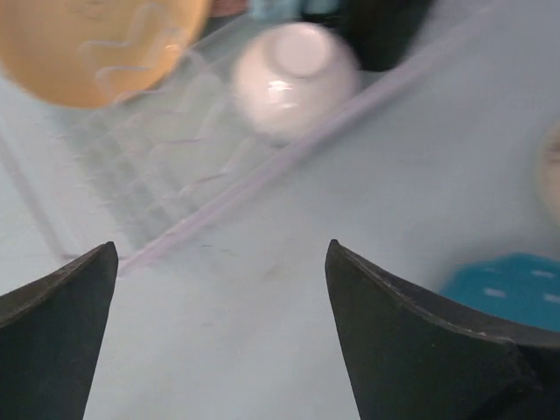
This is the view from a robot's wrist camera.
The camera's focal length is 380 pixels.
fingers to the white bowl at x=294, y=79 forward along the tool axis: 19 cm
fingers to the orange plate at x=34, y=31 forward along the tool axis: 22 cm
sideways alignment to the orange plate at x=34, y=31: left by 15 cm
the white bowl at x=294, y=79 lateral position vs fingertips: right by 6 cm
